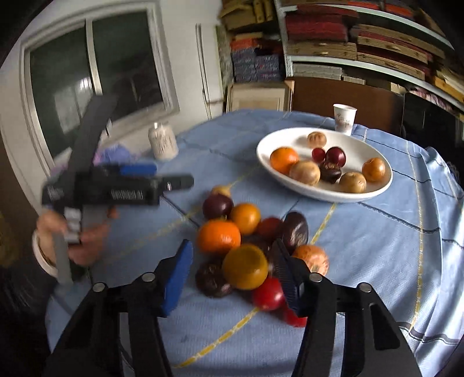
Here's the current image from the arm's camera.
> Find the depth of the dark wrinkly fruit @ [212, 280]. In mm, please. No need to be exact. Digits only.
149
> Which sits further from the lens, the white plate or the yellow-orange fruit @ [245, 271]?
white plate
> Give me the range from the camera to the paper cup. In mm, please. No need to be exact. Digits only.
398
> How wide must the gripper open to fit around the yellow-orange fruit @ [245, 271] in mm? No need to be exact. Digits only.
36
